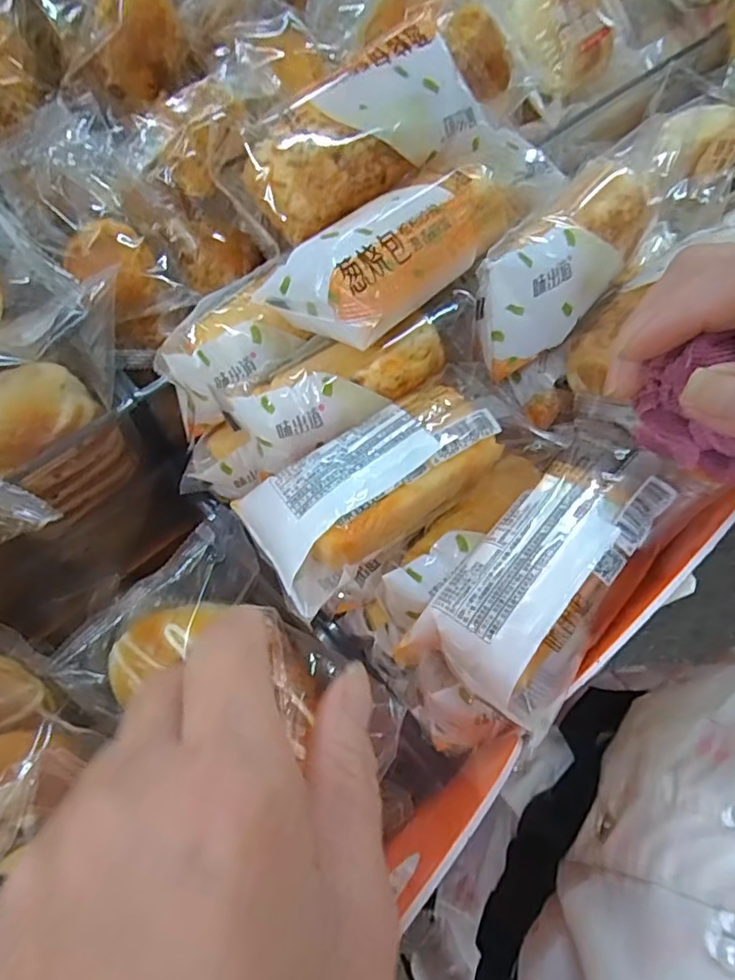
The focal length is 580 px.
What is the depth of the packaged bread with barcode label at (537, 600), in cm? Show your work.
Edges: (613, 444), (471, 693)
Actual size: about 12.1 cm
Apparent size = sqrt((613 - 471)^2 + (693 - 444)^2) = 287 px
Depth = focal length * actual size / apparent size = 580 * 12.1 / 287 = 24.5 cm
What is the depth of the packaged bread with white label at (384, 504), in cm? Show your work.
Edges: (270, 566), (483, 404)
Actual size: about 12.0 cm
Apparent size = sqrt((483 - 270)^2 + (566 - 404)^2) = 268 px
Depth = focal length * actual size / apparent size = 580 * 12.0 / 268 = 26.0 cm
